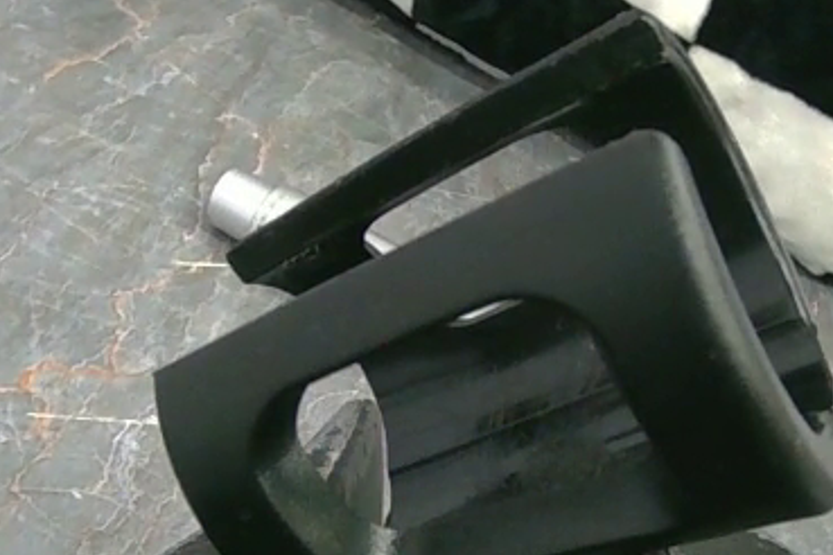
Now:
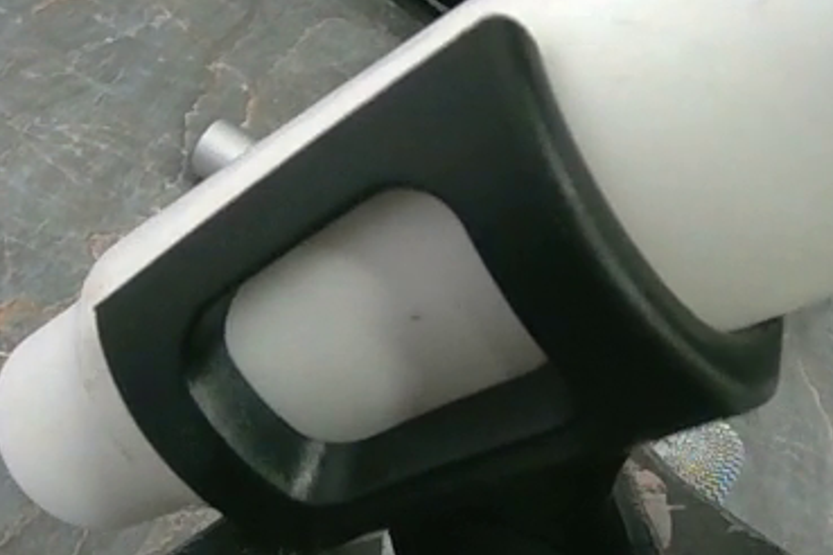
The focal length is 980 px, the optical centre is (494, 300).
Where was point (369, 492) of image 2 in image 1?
moved
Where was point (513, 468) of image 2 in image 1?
on the gripper
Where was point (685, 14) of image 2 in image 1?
moved
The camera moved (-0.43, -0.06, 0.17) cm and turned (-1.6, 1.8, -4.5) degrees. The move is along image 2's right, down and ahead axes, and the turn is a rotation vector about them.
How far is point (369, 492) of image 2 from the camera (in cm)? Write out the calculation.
Same point in image 1: it moved, so can't triangulate
Estimated depth ≈ 8.2 cm
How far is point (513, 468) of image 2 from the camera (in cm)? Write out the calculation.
Same point in image 1: it moves with the camera, so can't triangulate
Estimated depth ≈ 7.8 cm
